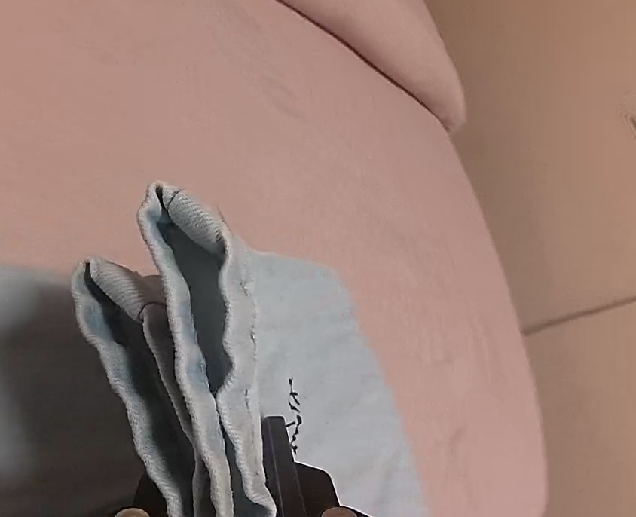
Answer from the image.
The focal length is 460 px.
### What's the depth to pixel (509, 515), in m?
It's 0.403 m away.

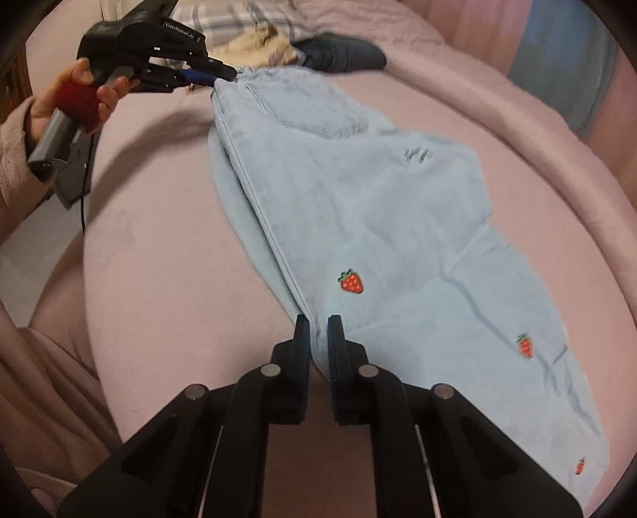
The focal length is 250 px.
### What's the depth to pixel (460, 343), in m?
It's 0.131 m away.

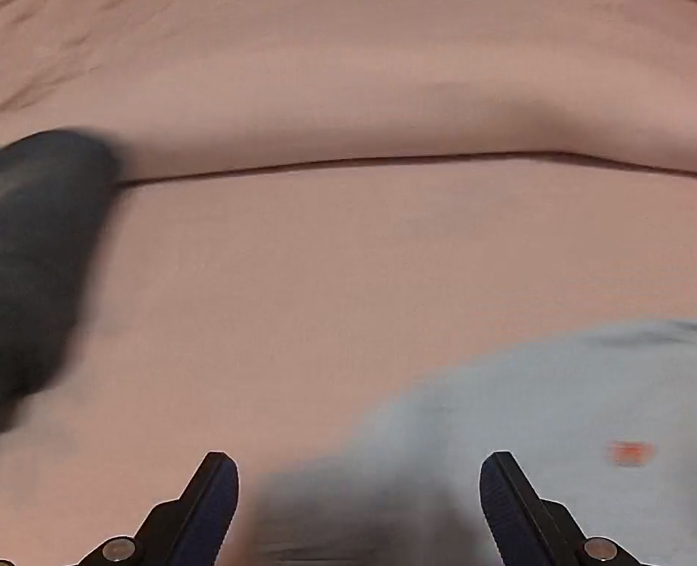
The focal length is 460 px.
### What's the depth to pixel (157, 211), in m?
It's 0.321 m away.

